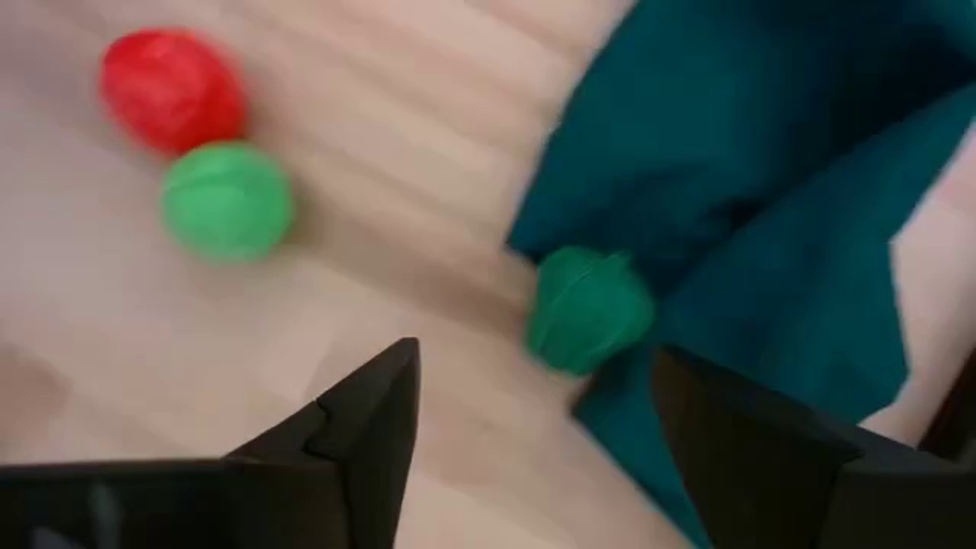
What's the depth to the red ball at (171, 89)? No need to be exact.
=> Approx. 20 cm
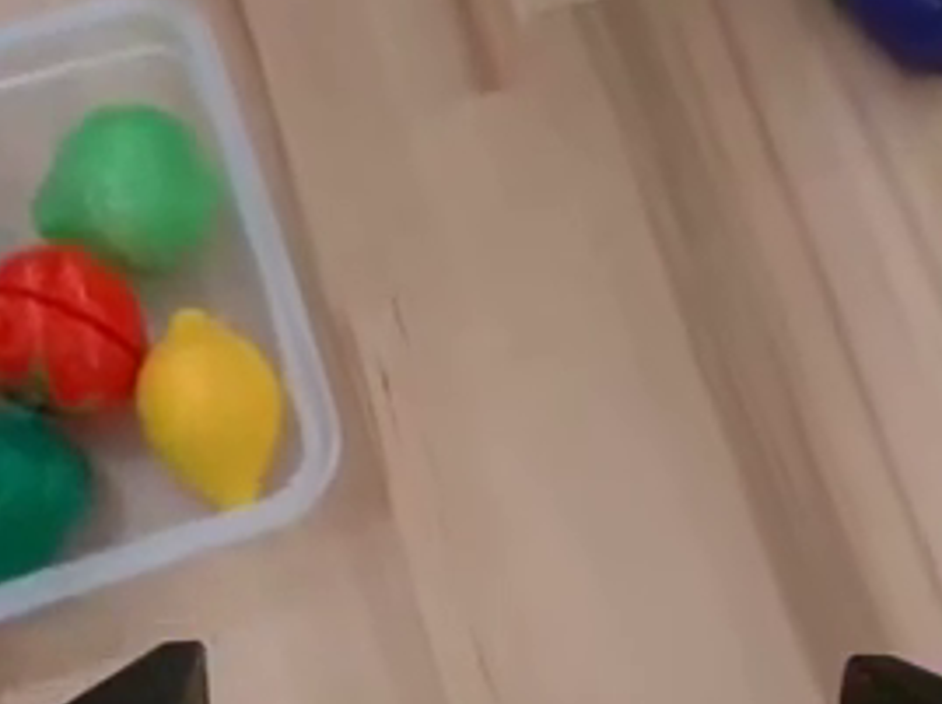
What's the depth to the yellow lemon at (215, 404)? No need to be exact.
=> Approx. 33 cm
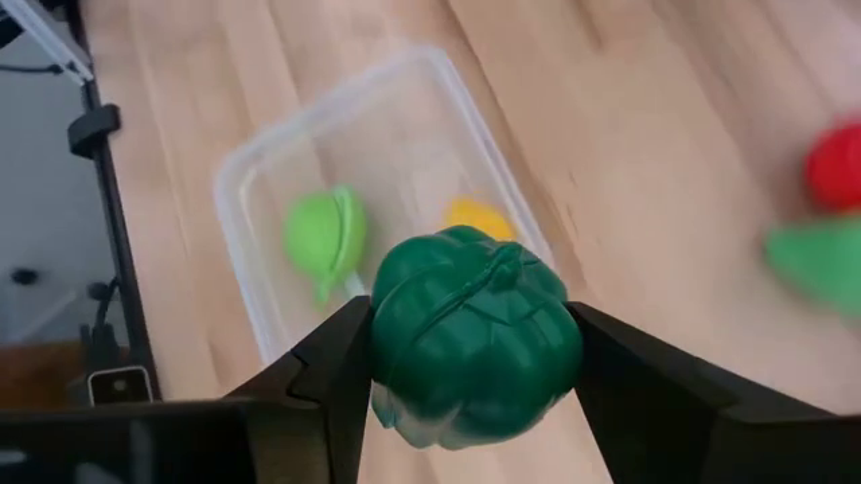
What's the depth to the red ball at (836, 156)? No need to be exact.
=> Approx. 22 cm
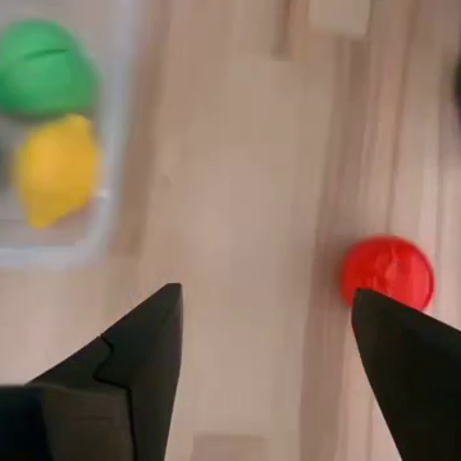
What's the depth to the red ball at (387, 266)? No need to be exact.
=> Approx. 24 cm
